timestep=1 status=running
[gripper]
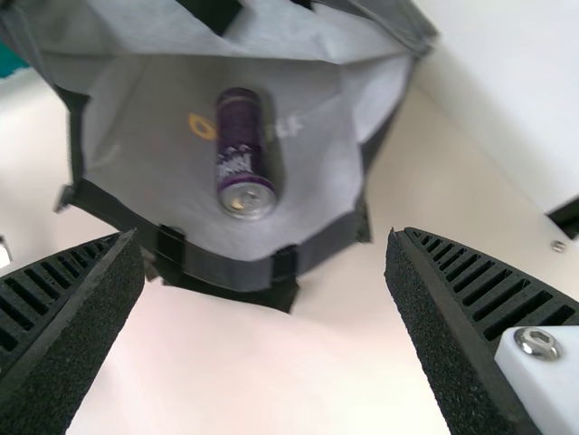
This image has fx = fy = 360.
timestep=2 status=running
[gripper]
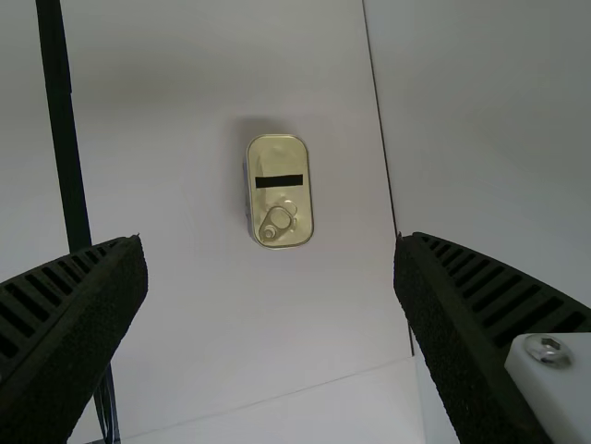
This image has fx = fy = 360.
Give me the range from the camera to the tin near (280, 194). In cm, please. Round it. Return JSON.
{"estimate_cm": 32}
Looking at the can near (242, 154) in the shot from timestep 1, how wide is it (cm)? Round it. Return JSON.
{"estimate_cm": 5}
